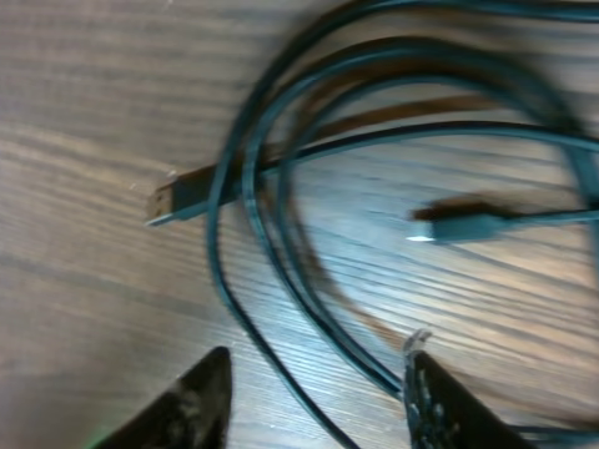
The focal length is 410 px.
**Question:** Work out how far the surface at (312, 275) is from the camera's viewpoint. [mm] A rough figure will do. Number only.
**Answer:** 171

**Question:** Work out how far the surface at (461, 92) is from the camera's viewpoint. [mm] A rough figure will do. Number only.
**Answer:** 119

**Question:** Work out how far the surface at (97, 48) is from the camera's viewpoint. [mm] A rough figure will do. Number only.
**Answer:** 137

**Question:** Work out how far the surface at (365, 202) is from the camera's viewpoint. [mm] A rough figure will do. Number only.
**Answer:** 146

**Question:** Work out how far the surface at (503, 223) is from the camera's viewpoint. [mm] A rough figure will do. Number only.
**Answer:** 138

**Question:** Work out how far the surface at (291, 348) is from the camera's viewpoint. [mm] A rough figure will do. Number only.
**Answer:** 200

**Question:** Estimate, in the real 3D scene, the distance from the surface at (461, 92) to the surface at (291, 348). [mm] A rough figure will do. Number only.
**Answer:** 139

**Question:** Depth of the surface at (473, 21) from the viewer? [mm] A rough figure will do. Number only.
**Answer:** 108

